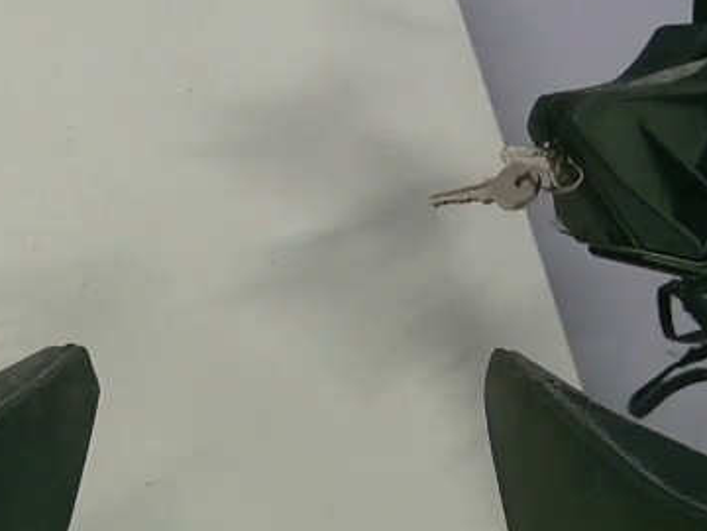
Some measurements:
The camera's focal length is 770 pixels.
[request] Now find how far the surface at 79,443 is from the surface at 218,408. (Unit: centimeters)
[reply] Estimated: 15.6 cm.
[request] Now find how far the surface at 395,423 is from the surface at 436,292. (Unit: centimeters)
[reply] Estimated: 11.0 cm.
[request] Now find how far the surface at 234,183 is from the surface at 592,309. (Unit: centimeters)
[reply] Estimated: 47.8 cm.
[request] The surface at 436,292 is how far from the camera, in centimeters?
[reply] Its depth is about 48.1 cm.
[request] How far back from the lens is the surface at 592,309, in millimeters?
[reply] 725 mm from the camera.
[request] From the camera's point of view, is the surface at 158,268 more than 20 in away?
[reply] no
